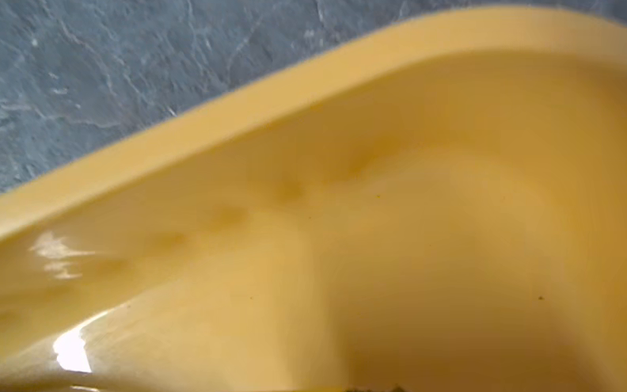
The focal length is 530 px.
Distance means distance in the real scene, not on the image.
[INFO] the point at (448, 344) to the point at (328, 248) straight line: 4 centimetres
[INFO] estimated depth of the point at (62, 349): 14 centimetres
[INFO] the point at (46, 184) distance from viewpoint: 8 centimetres
